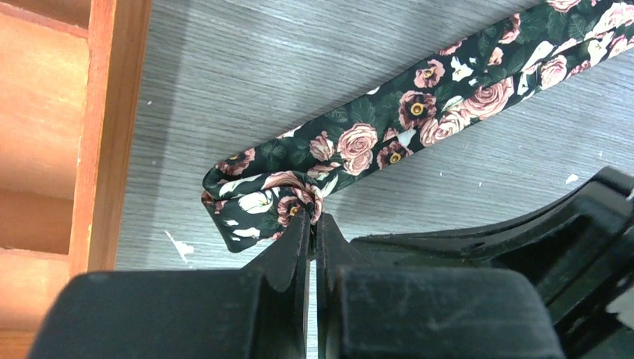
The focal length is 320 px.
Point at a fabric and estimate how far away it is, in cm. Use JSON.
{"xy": [555, 39], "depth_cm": 18.8}
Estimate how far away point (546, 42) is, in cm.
18.7
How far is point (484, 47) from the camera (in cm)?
18.1
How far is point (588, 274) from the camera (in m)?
0.085
